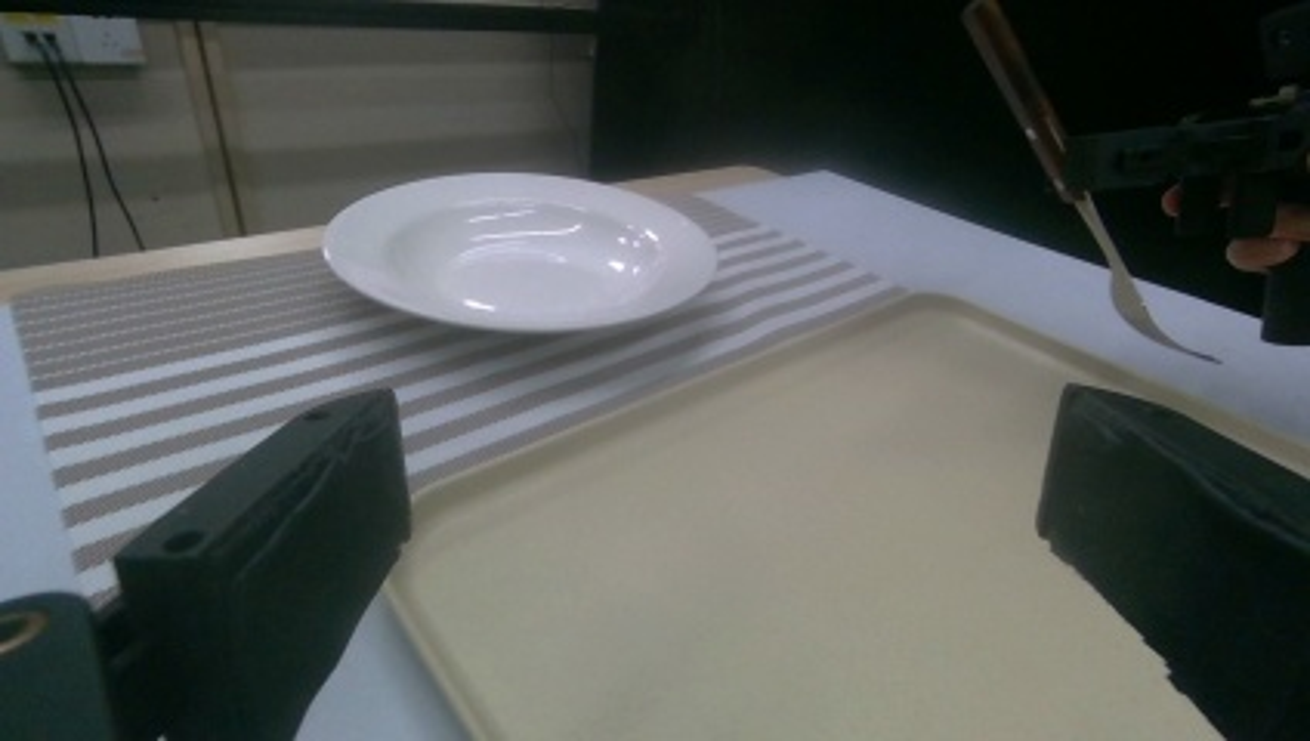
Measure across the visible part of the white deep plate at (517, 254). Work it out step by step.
Actual span ≈ 20.6 cm
Edge pixels: (325, 241), (713, 265)
Span in pixels = √((713 − 325)² + (265 − 241)²) = 389 px
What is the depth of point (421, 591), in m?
0.21
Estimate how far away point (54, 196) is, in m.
1.12
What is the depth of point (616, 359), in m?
0.34
